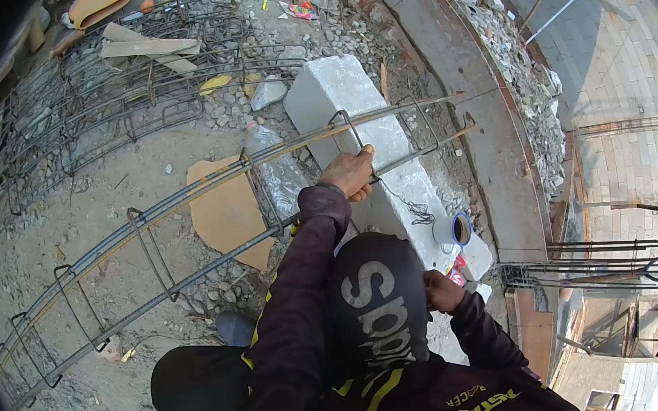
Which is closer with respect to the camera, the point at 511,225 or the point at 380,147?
the point at 380,147

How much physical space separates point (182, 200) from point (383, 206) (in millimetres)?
408

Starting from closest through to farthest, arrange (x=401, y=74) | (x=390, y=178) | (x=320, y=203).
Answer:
(x=320, y=203)
(x=390, y=178)
(x=401, y=74)

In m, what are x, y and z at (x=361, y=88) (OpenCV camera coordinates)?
(0.073, -0.279, 0.547)

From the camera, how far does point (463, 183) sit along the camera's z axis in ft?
2.97

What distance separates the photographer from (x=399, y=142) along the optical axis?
56.3cm

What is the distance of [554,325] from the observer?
2.614 ft

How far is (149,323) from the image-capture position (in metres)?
0.44

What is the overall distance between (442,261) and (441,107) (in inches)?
25.18

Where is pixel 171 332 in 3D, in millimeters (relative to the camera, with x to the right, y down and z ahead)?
(-389, 292, 463)

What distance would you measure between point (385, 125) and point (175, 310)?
2.167ft

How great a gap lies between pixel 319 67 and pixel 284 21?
42.9 cm

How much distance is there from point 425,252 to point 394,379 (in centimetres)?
34.5

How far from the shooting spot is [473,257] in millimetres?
839

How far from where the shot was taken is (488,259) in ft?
2.85

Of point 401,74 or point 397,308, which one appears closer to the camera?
point 397,308

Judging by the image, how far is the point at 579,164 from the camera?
2680mm

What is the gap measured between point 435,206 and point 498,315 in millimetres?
825

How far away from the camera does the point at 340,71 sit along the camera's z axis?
1.735 ft

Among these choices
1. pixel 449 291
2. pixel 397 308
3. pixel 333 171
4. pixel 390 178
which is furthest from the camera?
pixel 390 178

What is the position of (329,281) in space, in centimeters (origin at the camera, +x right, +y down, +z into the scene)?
(0.0, 9.1, 29.3)

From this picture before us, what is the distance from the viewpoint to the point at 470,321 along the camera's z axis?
1.146 feet

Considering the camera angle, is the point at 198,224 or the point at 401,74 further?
the point at 401,74
